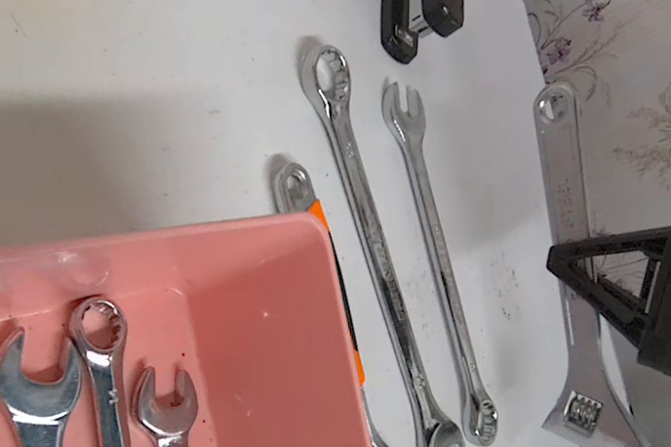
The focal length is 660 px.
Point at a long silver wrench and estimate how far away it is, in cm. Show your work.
Pixel: (407, 125)
Edges: (395, 82), (484, 446)
Apparent size = sqrt((484 - 395)^2 + (446 - 82)^2) = 375 px
Physical size ≈ 23.6 cm
Depth = focal length * physical size / apparent size = 660 * 23.6 / 375 = 41.5 cm
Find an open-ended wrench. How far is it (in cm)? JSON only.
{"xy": [322, 67], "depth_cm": 38.5}
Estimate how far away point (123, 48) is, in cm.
29.7
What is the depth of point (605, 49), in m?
0.66
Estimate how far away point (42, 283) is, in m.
0.21
